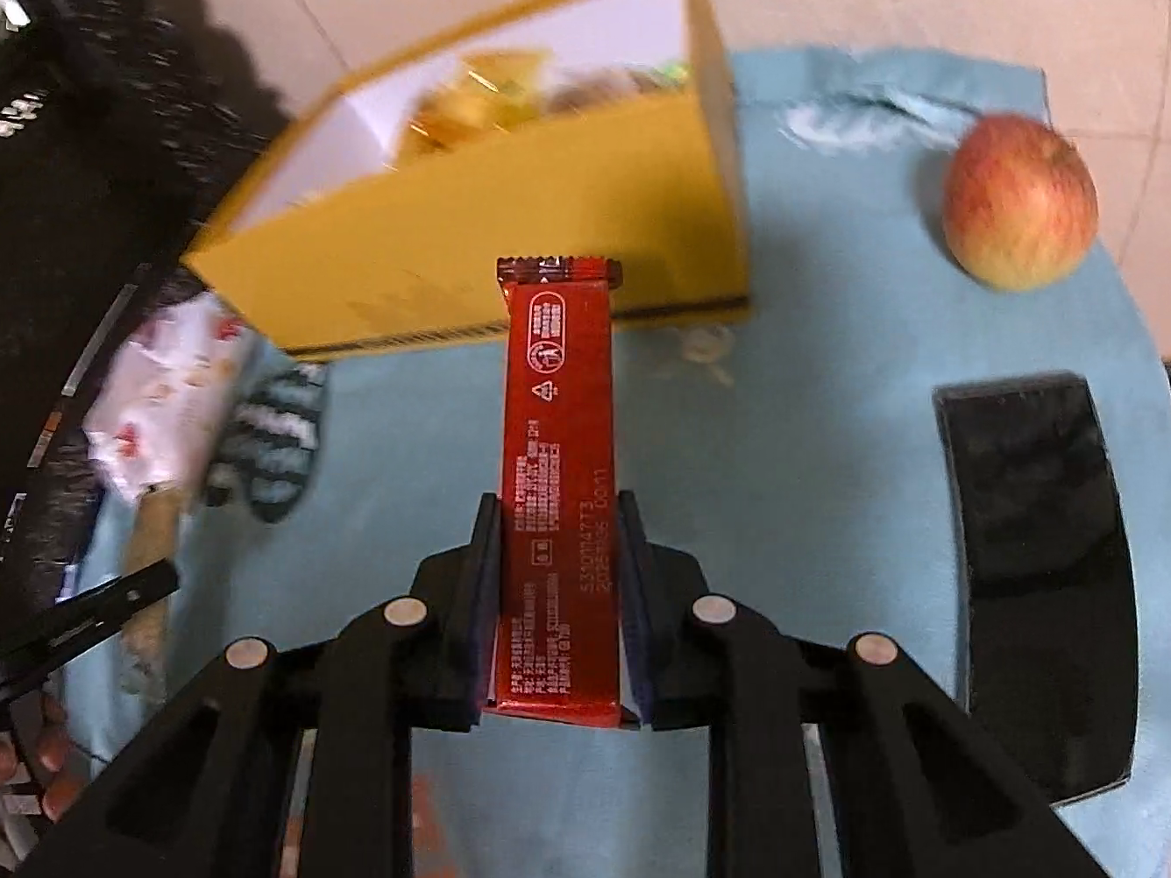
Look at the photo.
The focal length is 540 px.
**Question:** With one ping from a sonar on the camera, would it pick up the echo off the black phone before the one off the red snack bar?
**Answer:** no

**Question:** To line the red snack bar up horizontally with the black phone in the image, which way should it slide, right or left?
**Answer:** right

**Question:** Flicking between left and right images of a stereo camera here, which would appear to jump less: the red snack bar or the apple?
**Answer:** the apple

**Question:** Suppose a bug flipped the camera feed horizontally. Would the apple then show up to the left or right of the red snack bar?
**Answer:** left

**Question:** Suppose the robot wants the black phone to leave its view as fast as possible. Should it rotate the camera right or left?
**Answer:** left

